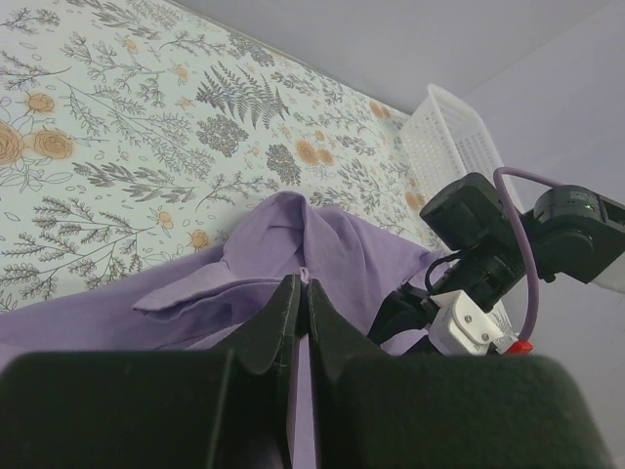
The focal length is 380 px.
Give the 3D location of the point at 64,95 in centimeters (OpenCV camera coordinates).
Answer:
(-21.0, -12.5, 33.2)

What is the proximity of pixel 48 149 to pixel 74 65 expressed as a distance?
9.9cm

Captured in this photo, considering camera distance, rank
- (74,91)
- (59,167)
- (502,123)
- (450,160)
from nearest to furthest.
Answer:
(59,167), (74,91), (450,160), (502,123)

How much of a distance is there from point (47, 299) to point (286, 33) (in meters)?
0.526

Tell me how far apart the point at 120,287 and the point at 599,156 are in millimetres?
876

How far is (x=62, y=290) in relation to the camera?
27.3 centimetres

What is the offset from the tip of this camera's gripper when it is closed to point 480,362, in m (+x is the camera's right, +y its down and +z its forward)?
(0.016, -0.007, -0.117)

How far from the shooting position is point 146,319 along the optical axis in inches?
11.53

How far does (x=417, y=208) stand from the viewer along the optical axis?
717mm

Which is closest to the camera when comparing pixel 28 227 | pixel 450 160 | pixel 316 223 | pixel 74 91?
pixel 28 227

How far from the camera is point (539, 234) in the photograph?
0.337 metres

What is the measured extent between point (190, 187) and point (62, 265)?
143 mm

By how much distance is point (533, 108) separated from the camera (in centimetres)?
82.5

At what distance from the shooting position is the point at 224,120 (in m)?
0.456

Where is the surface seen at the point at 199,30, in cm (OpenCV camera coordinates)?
(-13.6, -26.7, 48.9)

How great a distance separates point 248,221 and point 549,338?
2.448 ft

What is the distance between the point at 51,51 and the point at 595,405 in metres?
1.028

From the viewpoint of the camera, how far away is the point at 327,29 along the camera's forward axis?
620 mm

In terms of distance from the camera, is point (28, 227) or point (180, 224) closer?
point (28, 227)

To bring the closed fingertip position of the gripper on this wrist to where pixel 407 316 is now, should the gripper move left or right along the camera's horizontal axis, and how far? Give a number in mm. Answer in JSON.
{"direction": "right", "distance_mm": 100}

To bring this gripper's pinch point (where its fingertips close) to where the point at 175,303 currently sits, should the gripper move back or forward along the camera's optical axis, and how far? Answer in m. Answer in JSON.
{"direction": "forward", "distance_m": 0.139}

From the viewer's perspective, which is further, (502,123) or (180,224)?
(502,123)

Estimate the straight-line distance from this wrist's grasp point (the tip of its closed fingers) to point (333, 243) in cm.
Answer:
32.8

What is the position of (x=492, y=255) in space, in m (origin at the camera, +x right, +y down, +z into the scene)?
(0.186, 0.017, 0.377)

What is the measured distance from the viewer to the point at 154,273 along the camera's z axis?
0.315 metres

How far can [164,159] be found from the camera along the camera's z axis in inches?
14.82

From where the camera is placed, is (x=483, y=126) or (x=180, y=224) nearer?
(x=180, y=224)
